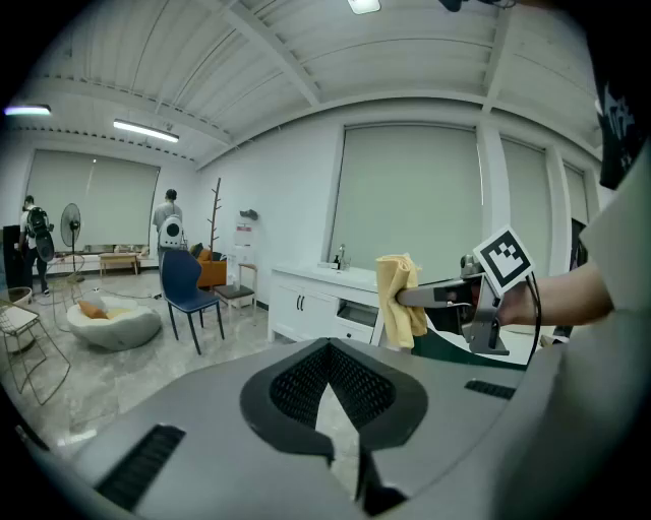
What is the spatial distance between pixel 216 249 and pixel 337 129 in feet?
9.468

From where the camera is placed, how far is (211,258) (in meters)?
1.752

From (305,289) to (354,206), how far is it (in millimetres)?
1050

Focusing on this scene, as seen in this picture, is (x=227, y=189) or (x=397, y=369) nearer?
(x=397, y=369)

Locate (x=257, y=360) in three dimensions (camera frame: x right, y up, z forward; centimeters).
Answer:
(-3.8, -5.6, 7.5)

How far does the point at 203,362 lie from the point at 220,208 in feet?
8.957

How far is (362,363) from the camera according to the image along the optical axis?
0.072 metres

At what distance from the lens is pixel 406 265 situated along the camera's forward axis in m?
0.221

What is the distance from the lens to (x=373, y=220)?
1.529m

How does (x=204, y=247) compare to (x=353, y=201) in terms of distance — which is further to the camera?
(x=204, y=247)

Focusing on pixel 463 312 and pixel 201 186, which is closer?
pixel 463 312

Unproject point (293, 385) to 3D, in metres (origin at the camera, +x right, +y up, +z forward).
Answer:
(-0.016, -0.065, 0.067)

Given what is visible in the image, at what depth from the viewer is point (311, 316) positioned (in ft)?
3.791

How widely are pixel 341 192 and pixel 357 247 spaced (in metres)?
0.670

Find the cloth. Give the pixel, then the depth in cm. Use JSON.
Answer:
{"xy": [391, 277], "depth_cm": 23.7}

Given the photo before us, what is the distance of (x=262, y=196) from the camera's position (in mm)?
2034

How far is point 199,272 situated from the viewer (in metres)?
1.326

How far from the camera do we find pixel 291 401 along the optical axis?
63mm
